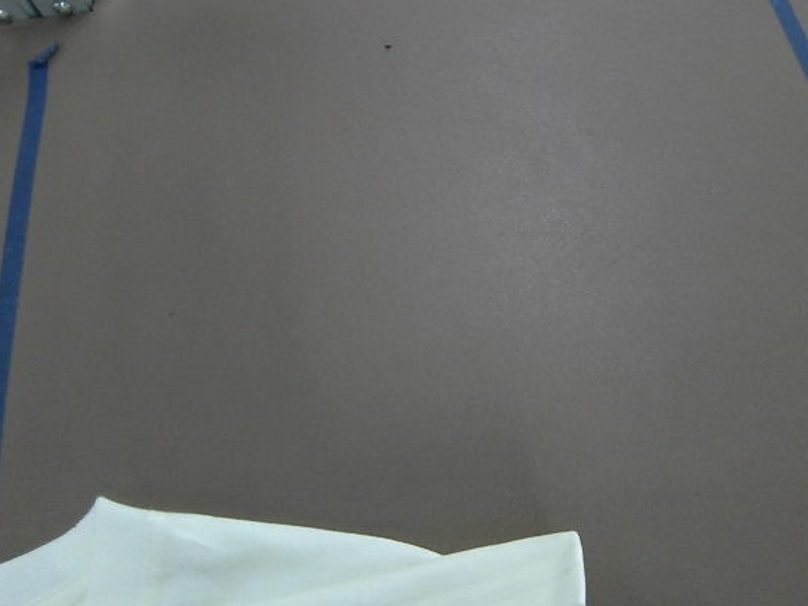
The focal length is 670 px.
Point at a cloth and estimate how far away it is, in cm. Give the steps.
Pixel: (130, 563)
Endpoints: (19, 557), (581, 557)
Span in the image = 581 − 19 = 562 px
Real span ≈ 21.2 cm
Distance = focal length × real span ÷ span in the image = 670 × 21.2 ÷ 562 = 25.3 cm
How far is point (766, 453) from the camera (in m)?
0.26
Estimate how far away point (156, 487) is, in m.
0.26
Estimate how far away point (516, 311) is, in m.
0.29
